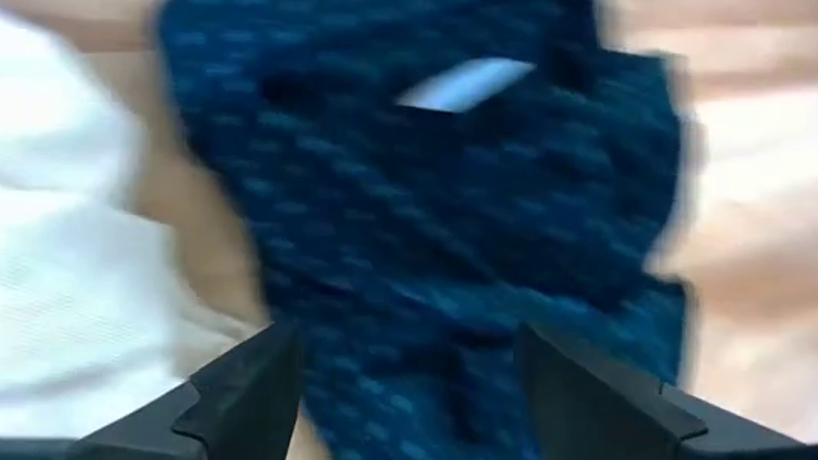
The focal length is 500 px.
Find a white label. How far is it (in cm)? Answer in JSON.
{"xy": [453, 92], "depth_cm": 23.2}
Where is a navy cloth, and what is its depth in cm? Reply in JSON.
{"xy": [450, 226], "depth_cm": 23.2}
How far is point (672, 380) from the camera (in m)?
0.275
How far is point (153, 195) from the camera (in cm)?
18.9
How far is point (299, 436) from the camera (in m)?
0.218
